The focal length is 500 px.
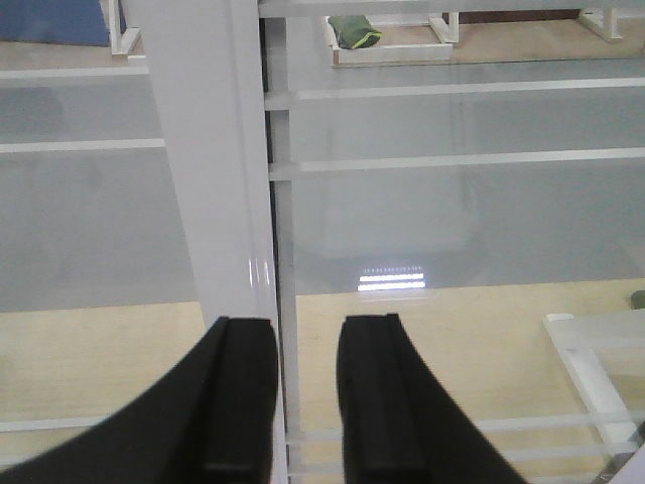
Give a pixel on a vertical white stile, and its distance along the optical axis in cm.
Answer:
[207, 170], 40.1 cm

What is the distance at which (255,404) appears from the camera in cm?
8.5

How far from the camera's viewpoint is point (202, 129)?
0.378 meters

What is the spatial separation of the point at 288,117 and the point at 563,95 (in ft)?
0.713

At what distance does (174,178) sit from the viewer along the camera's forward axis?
405 millimetres

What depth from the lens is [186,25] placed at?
1.091 feet

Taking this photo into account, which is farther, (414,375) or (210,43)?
(210,43)

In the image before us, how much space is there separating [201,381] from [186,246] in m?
0.419

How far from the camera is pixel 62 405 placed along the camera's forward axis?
0.929 meters

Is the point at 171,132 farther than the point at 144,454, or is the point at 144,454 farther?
the point at 171,132

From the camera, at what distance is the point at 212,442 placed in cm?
7.6

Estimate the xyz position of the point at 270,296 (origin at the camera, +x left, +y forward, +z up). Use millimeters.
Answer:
(41, 493, -77)

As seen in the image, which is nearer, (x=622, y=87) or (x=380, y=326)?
(x=380, y=326)

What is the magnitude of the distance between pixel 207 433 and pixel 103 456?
0.055ft

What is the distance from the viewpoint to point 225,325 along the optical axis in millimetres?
106

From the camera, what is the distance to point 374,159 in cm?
43.8

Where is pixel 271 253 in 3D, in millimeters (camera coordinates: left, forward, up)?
(37, 459, -32)

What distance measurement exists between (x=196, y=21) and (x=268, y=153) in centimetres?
11.6
